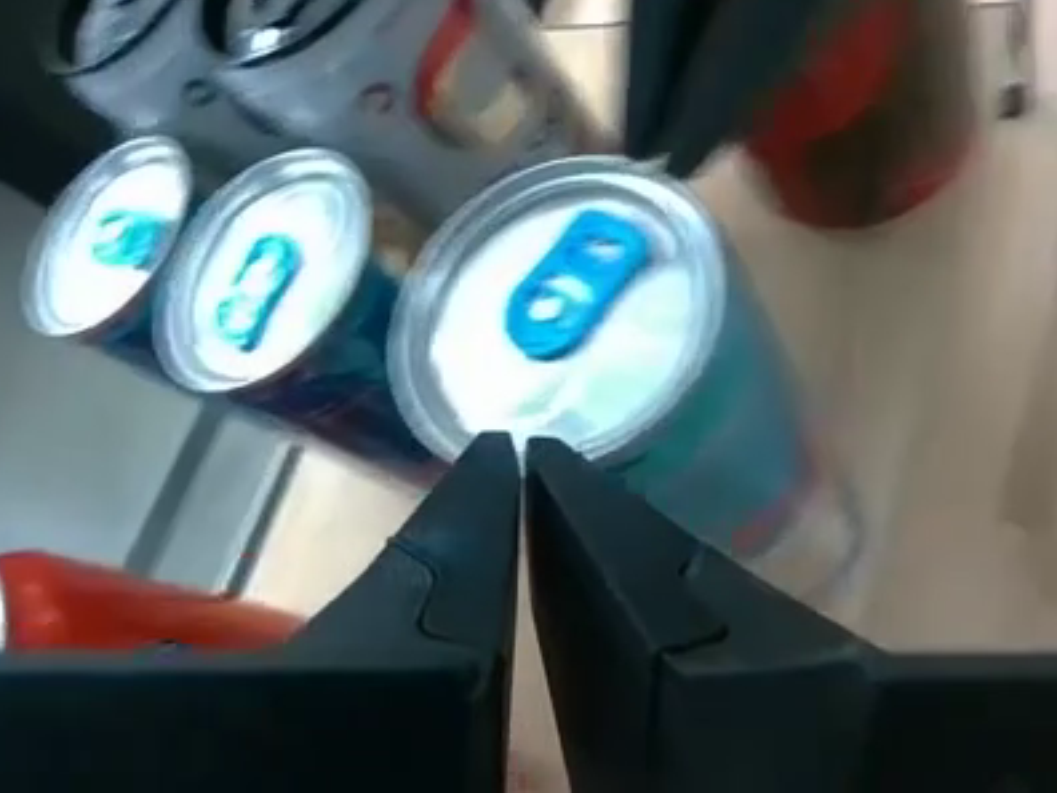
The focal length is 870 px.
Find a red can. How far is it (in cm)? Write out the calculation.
Location: (863, 137)
Endpoints: (793, 215), (965, 21)
Span in pixels = √((965 - 793)² + (215 - 21)²) = 259 px
Real span ≈ 6.3 cm
Distance from the camera = focal length · real span / span in pixels = 870 · 6.3 / 259 = 21.2 cm
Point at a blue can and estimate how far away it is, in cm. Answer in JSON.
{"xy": [583, 335], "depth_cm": 12.3}
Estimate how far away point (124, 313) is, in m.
0.187
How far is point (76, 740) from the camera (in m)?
0.035
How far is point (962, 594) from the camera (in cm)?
23.5
